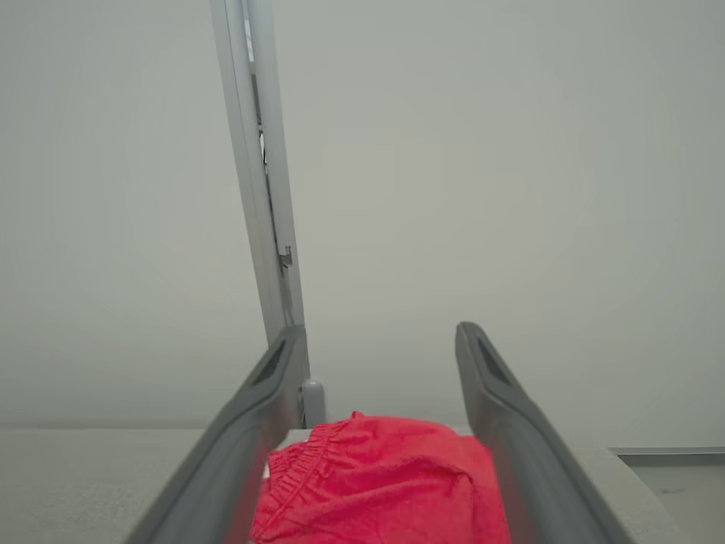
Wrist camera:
<question>I need to know: is the point at (x=562, y=520) nearer the camera than the point at (x=250, y=146) is?
(A) Yes
(B) No</question>
<answer>(A) Yes</answer>
<question>Answer this for the image: the point at (x=439, y=141) closer to the camera than the point at (x=10, y=357)?
(A) No
(B) Yes</question>
<answer>(B) Yes</answer>
<question>In three-dimensional space, how far apart are the point at (x=562, y=520) and the point at (x=7, y=224)?
(A) 3074 mm
(B) 849 mm
(C) 1615 mm</question>
<answer>(B) 849 mm</answer>
<question>Estimate the distance from the camera to the point at (x=7, y=224).
(A) 623 mm
(B) 992 mm</question>
<answer>(A) 623 mm</answer>
<question>Checking: how far is the point at (x=72, y=179) from the point at (x=93, y=304)?
(A) 107 mm
(B) 215 mm</question>
<answer>(B) 215 mm</answer>
<question>How far is the point at (x=72, y=179) from me, looking through this camera?
(A) 1150 mm
(B) 301 mm
(C) 154 mm
(D) 589 mm</question>
<answer>(D) 589 mm</answer>
